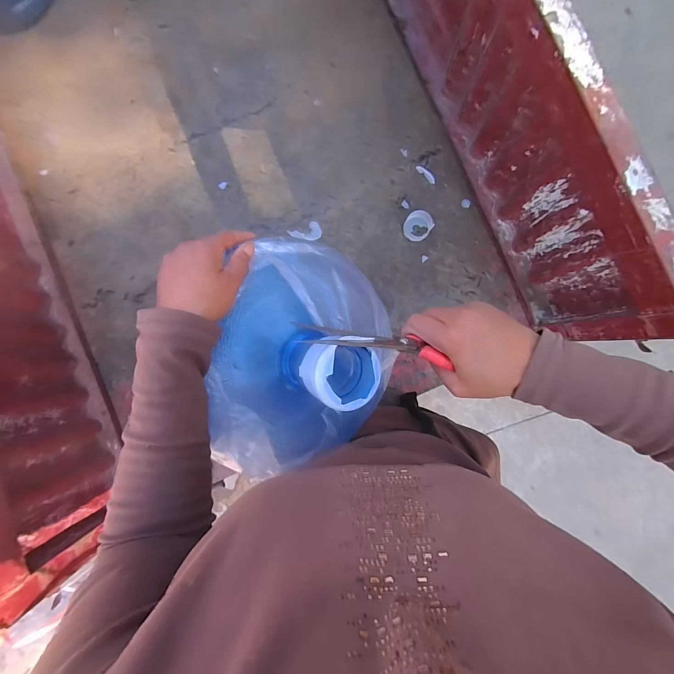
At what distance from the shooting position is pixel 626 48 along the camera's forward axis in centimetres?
118.3

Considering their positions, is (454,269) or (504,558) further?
(454,269)

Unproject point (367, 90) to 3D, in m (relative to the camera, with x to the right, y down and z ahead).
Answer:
(0.067, -0.551, 0.738)

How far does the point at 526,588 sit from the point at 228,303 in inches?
11.05

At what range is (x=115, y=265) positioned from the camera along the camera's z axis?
0.760m

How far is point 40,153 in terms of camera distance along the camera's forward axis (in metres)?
0.745

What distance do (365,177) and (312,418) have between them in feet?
1.989

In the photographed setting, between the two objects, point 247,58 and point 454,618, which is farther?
point 247,58

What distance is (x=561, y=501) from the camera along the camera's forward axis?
1.270 metres

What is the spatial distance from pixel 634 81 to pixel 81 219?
6.144ft

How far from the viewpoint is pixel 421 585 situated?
164 millimetres

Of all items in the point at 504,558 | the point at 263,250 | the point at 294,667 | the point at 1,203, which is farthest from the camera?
the point at 1,203

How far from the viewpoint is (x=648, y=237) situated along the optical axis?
0.400 metres

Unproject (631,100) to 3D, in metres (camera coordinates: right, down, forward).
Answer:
(1.115, -0.893, 1.248)

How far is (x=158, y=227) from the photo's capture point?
75.2 cm

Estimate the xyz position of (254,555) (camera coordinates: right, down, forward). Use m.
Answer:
(-0.044, 0.117, 0.176)

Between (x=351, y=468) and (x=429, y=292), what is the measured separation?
574mm

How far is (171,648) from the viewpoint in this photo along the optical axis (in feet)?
0.472

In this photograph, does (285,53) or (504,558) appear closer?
(504,558)

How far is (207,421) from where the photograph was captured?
0.316m

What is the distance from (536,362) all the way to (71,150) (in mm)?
1005

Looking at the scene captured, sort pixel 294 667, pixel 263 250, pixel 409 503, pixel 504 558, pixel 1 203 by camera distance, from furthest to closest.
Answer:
pixel 1 203 > pixel 263 250 > pixel 409 503 > pixel 504 558 > pixel 294 667

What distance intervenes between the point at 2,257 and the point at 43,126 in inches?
13.16
